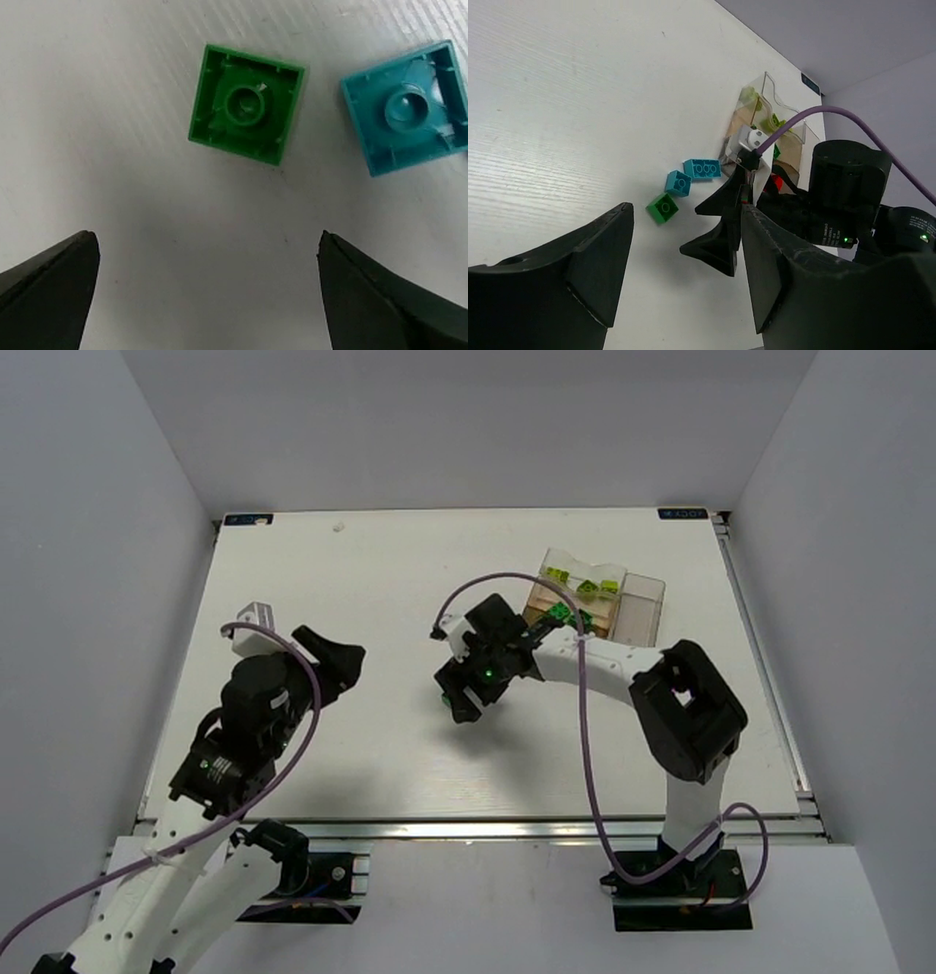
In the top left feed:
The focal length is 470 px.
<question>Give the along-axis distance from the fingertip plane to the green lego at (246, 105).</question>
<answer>About 3.6 cm.</answer>
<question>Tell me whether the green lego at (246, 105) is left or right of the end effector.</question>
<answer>Right.</answer>
